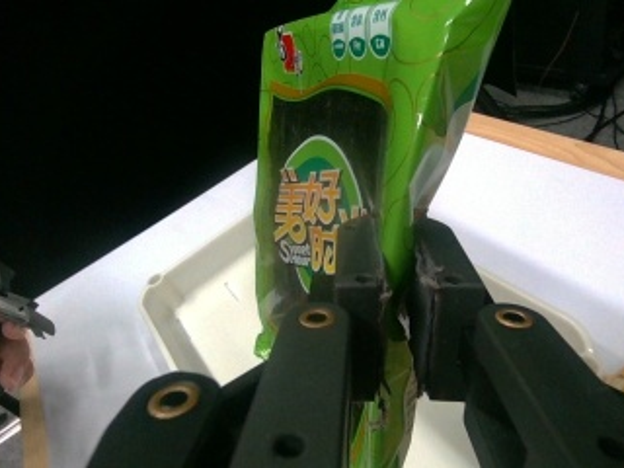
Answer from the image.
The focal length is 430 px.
the packet at column 346, row 166 range from camera: 5 inches
range to the spot at column 562, row 320: 9 inches
distance camera to the spot at column 80, row 336: 17 inches
est. distance the spot at column 488, row 176 to the packet at column 346, row 166: 13 inches
the spot at column 43, row 437 z distance from camera: 14 inches
closer: the spot at column 381, row 320 or the spot at column 488, row 176: the spot at column 381, row 320
the spot at column 587, row 301 distance from viewpoint: 11 inches
the spot at column 326, row 332 to the spot at column 562, row 320 dist: 9 inches
